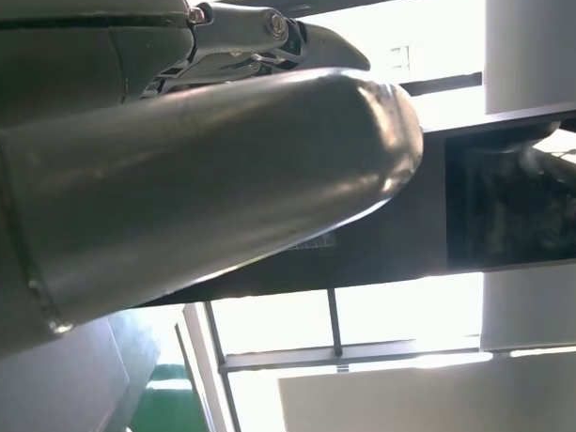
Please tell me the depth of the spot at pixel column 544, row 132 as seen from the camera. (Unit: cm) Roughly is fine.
I'd say 36 cm.
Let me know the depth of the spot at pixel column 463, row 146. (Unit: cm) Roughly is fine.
37 cm or so.
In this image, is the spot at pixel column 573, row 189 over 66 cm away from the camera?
Nope.
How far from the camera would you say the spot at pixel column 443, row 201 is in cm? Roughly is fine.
Roughly 38 cm from the viewpoint.
